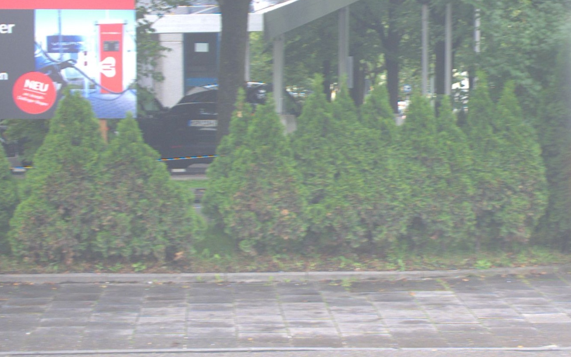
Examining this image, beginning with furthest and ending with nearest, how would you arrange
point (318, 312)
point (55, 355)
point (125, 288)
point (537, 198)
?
1. point (537, 198)
2. point (125, 288)
3. point (318, 312)
4. point (55, 355)

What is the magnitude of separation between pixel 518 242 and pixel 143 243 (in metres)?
3.36

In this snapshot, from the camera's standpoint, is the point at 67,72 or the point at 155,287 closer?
the point at 155,287

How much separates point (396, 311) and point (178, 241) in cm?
230

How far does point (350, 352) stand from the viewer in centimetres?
972

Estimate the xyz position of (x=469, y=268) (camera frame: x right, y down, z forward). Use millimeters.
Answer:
(1620, 783, 12964)

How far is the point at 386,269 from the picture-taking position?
12.8 meters

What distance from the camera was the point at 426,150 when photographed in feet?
42.2

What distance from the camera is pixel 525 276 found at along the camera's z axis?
12855 mm

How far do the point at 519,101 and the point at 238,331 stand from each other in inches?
161

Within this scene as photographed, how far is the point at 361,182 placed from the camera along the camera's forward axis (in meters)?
12.7

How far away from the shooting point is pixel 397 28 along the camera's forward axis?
1416 inches

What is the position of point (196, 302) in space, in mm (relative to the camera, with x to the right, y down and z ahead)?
(-700, 963, 11611)

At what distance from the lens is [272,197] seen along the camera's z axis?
497 inches

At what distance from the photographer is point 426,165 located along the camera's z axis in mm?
12841

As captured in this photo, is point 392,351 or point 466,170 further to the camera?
point 466,170

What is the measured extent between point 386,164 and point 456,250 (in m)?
1.08

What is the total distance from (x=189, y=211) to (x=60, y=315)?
1793mm

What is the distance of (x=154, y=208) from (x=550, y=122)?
380cm

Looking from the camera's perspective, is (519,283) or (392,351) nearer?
(392,351)

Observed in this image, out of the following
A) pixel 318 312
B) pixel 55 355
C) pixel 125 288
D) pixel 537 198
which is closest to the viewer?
pixel 55 355

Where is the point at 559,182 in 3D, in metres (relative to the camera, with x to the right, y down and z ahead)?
(2.50, 0.04, 13.42)

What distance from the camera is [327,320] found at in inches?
430
